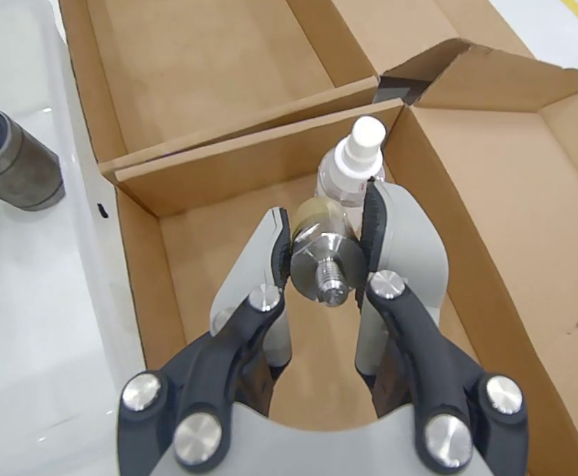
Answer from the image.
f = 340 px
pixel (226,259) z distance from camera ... 28.1 cm
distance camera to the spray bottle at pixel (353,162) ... 16.6 cm
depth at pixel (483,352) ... 24.4 cm
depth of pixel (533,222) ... 23.8 cm
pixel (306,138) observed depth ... 24.7 cm
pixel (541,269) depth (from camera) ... 22.0 cm
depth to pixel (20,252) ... 29.1 cm
